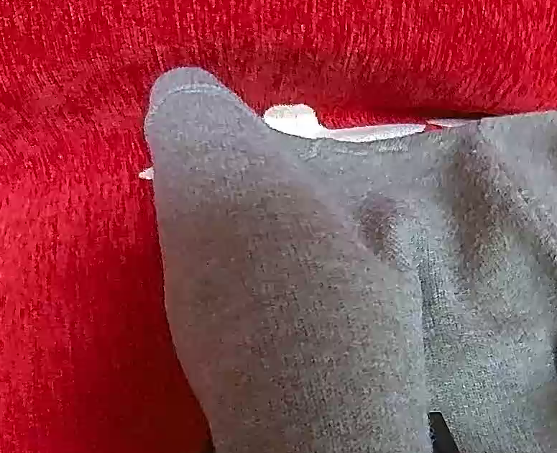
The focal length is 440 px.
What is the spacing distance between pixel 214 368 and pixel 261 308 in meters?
0.018

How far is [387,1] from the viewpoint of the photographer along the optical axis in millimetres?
212

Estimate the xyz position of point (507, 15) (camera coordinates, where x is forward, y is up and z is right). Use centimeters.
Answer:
(22.4, 13.7, 13.2)

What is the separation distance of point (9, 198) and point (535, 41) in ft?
1.123

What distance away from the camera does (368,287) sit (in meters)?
0.105

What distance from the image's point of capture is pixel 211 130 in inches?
5.99

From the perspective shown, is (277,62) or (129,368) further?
(277,62)

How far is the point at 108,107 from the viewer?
234mm

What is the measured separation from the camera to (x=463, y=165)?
0.589 feet

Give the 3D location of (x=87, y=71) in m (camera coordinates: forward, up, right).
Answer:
(0.212, 0.086, -0.102)

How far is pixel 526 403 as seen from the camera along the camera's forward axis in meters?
0.117

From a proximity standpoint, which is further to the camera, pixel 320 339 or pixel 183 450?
pixel 183 450

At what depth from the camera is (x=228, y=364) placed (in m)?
0.096

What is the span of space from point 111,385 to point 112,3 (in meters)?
0.179

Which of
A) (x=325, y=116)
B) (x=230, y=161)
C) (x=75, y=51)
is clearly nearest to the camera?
(x=230, y=161)

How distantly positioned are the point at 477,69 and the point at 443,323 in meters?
0.191

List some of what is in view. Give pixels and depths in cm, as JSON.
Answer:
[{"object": "small grey knit garment", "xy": [369, 278], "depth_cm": 10.7}, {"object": "red sofa cover", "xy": [39, 33], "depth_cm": 18.8}]

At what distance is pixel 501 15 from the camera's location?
0.224m
